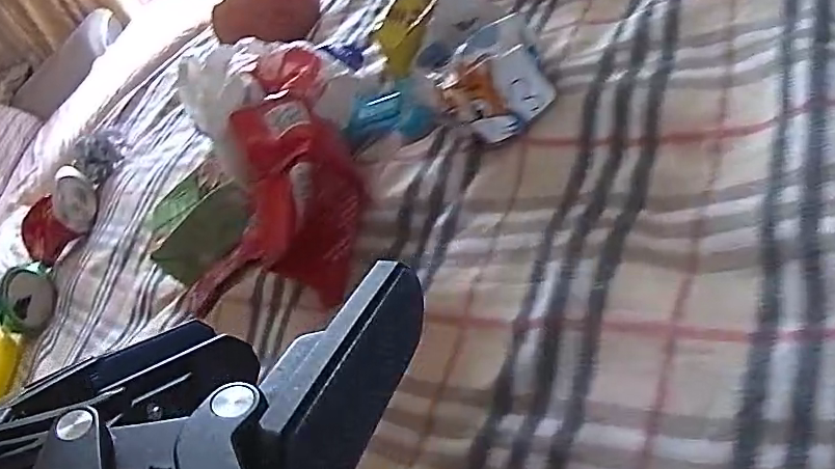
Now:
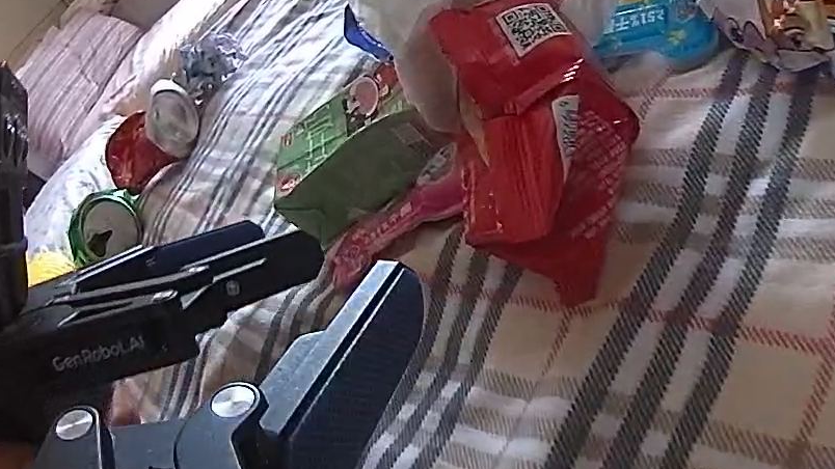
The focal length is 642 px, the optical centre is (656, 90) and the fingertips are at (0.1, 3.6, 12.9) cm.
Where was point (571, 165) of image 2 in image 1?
[307, 210]
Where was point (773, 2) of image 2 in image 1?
[441, 91]
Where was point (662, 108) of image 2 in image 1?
[391, 169]
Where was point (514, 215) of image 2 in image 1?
[271, 246]
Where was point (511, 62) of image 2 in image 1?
[272, 144]
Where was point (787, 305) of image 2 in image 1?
[444, 296]
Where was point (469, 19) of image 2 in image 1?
[253, 115]
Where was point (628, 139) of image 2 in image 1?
[358, 191]
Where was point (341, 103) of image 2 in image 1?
[194, 179]
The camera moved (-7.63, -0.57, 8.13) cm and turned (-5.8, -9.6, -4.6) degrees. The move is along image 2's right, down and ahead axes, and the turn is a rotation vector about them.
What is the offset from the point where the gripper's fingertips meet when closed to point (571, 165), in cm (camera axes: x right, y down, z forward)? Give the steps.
Same point in image 1: (307, 210)
Lens distortion: too large to triangulate
Depth: about 16.2 cm
Right of the camera = (x - centre x) * depth / focal length = (571 - 656) * 16.2 / 642 = -2.1 cm
Down from the camera = (y - centre y) * depth / focal length = (165 - 90) * 16.2 / 642 = 1.9 cm
Offset = (right, down, depth) - fingertips = (-2.1, 1.9, 16.2) - (0.1, 3.6, 12.9) = (-2.2, -1.7, 3.3) cm
Would closing now pinch that exact spot? no
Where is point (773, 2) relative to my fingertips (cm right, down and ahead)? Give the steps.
Same point in image 1: (441, 91)
Lens distortion: small
Corrected for the turn = (441, 91) rotated by (5.8, 9.6, 4.6) degrees = (557, 15)
Disparity in x = 557 - 773 = -216 px
Pixels from centre = 557 - 656 = -99 px
Depth = (focal length * move right - pixels from centre * move ahead) / disparity = (642 * (-7.63) - (-99) * 8.13) / (-216) = (-4898.46 - (-804.87)) / (-216) = -4093.59 / (-216) = 19.0 cm
Right of the camera = (x - centre x) * depth / focal length = (773 - 656) * 19.0 / 642 = 3.5 cm
Down from the camera = (y - centre y) * depth / focal length = (2 - 90) * 19.0 / 642 = -2.6 cm
Offset = (right, down, depth) - fingertips = (3.5, -2.6, 19.0) - (0.1, 3.6, 12.9) = (3.4, -6.2, 6.1) cm
Would closing now pinch that exact spot? no
